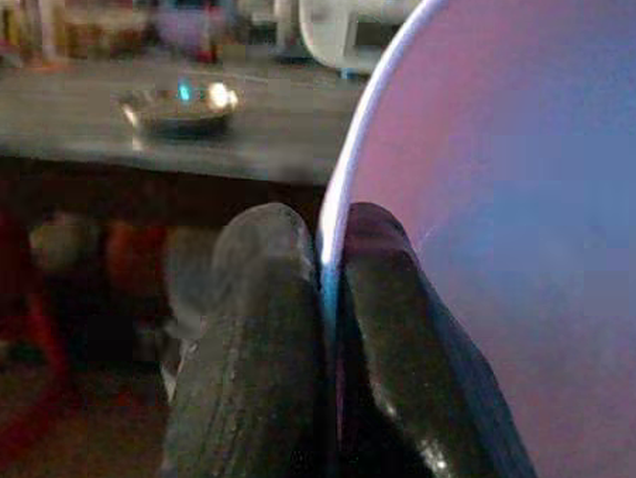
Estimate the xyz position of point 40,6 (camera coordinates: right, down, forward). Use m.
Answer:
(-0.405, -0.338, 0.780)

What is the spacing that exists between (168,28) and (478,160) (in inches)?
35.97

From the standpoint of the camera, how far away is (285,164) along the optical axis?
0.536m

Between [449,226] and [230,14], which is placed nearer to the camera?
[449,226]

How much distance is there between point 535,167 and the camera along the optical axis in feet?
0.446

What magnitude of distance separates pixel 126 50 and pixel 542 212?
0.901m

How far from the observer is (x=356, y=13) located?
85.6 centimetres

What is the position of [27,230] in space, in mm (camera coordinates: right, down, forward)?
(-505, -14, 957)

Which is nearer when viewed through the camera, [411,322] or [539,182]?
[411,322]

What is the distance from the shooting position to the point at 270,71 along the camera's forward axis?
2.893ft

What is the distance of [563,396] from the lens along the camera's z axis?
0.140 metres

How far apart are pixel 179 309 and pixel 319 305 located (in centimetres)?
94.5

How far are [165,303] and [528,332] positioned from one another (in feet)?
3.527

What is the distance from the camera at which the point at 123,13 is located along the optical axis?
0.903m

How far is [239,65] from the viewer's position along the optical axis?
899 millimetres

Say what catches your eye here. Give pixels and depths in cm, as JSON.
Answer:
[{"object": "round lavender plastic plate", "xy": [521, 216], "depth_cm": 13.7}]

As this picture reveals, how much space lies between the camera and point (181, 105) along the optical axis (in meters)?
0.607

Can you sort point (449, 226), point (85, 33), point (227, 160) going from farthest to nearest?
point (85, 33), point (227, 160), point (449, 226)
